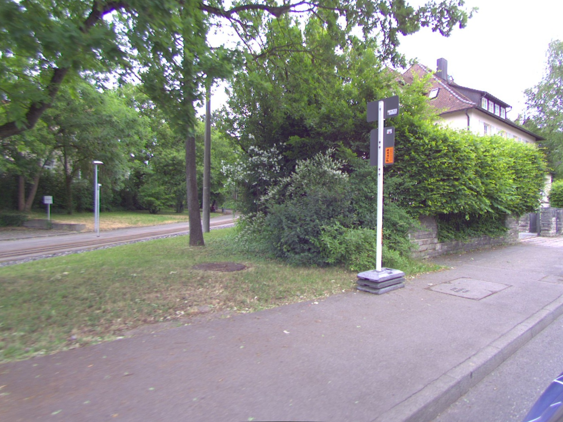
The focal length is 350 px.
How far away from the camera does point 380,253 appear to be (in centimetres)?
706

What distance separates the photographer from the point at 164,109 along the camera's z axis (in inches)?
160

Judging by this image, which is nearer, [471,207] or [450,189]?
[450,189]

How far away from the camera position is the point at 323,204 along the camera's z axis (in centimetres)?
766

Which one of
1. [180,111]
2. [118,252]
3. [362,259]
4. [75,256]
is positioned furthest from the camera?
[118,252]

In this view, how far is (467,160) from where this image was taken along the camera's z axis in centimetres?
870

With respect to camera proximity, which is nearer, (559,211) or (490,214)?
(490,214)

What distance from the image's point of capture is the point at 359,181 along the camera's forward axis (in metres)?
8.18

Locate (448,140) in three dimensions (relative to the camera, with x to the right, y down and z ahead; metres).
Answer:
(4.11, -1.66, 8.52)

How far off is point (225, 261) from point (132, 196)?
3508cm

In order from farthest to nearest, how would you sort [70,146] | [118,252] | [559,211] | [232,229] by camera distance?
[70,146]
[559,211]
[232,229]
[118,252]

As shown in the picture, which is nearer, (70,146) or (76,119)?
(76,119)

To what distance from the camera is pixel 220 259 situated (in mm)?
7975

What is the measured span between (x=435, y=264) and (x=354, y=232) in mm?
2250

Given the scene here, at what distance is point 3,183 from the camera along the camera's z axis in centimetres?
2201

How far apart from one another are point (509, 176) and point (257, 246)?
747 centimetres

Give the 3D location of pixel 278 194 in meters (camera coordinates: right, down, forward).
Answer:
(-0.09, -0.47, 10.11)

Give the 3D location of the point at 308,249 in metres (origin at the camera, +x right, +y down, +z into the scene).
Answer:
(0.61, 0.84, 7.88)

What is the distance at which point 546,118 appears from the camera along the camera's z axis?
32.3 meters

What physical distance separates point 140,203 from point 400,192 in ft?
116

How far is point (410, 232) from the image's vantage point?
8493mm

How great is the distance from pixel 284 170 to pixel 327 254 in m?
4.54

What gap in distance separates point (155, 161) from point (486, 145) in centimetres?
2935
